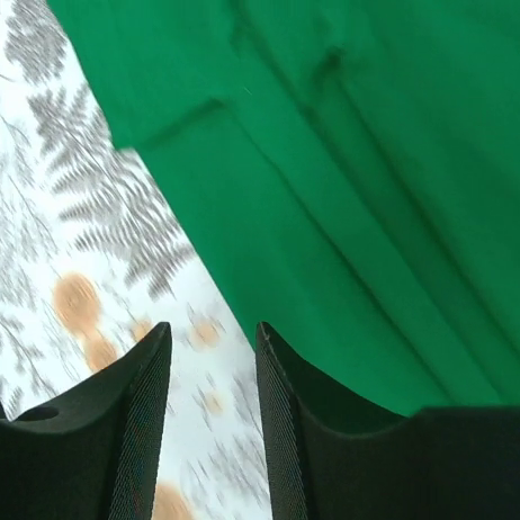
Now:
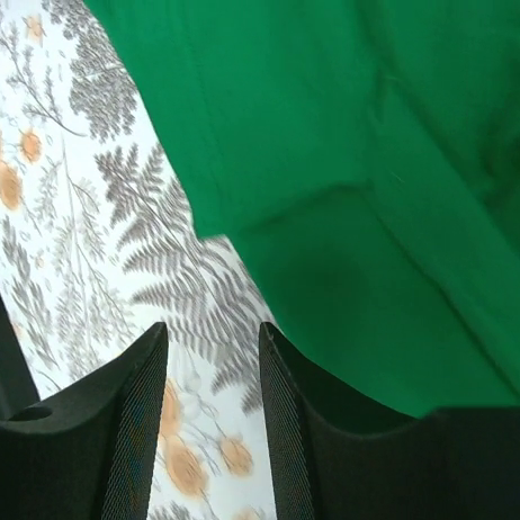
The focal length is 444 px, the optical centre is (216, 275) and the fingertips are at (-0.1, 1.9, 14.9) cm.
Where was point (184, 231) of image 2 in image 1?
[103, 155]
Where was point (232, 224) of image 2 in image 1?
[139, 136]
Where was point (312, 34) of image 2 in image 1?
out of view
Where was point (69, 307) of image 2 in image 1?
[0, 234]
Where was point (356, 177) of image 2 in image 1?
[224, 94]
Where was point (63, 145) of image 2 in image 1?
out of view
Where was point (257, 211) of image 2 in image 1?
[159, 129]
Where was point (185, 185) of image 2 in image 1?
[105, 109]
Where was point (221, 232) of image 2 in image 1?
[131, 145]
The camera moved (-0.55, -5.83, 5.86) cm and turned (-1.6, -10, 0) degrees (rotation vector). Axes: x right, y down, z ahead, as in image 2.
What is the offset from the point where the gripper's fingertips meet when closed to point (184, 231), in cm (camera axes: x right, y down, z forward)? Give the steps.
In image 1: (103, 155)
Lens distortion: small
Without the rotation = (103, 155) rotated by (1.6, 10, 0) degrees = (182, 145)
Parallax in y = 145 − 231 = -86 px
Pixels from centre = 145 − 275 = -130 px
Depth = (focal length × move down − pixels from centre × move ahead) ÷ parallax = (444 × (-5.83) − (-130) × 5.86) ÷ (-86) = (-2588.52 − (-761.8)) ÷ (-86) = -1826.72 ÷ (-86) = 21.2 cm
Right of the camera = (x − centre x) × depth ÷ focal length = (184 − 216) × 21.2 ÷ 444 = -1.5 cm
Down from the camera = (y − centre y) × depth ÷ focal length = (231 − 275) × 21.2 ÷ 444 = -2.1 cm
Offset = (right, down, depth) − fingertips = (-1.5, -2.1, 21.2) − (-0.1, 1.9, 14.9) = (-1.4, -4.0, 6.3) cm
Would closing now pinch that exact spot? no
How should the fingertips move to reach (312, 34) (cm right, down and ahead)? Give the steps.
In image 1: out of view, so can't triangulate
Depth ≈ 14.3 cm
Right of the camera = (x − centre x) × depth ÷ focal length = (312 − 216) × 14.3 ÷ 444 = 3.1 cm
Down from the camera = (y − centre y) × depth ÷ focal length = (34 − 275) × 14.3 ÷ 444 = -7.8 cm
Offset = (right, down, depth) − fingertips = (3.1, -7.8, 14.3) − (-0.1, 1.9, 14.9) = (3.2, -9.7, -0.6) cm
Would closing now pinch that exact spot? no
